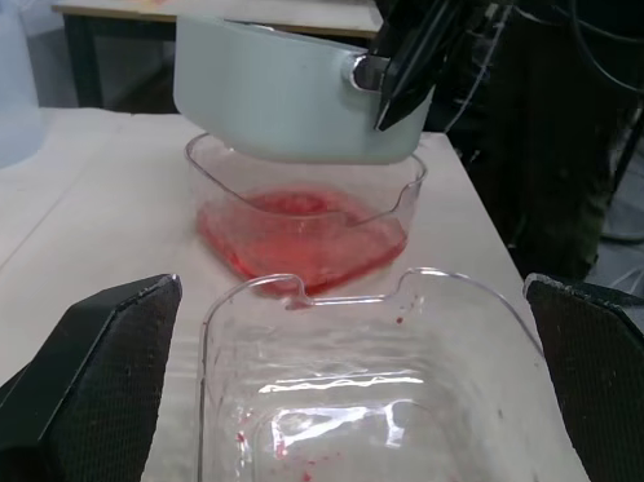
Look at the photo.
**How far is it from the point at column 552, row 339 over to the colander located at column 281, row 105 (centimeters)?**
approximately 21.4 cm

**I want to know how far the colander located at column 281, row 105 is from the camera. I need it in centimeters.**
approximately 27.4 cm

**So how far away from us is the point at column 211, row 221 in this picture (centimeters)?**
approximately 37.3 cm

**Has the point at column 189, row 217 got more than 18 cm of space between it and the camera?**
yep

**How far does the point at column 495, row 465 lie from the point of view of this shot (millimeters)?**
approximately 257 mm

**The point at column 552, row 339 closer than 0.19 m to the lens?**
yep

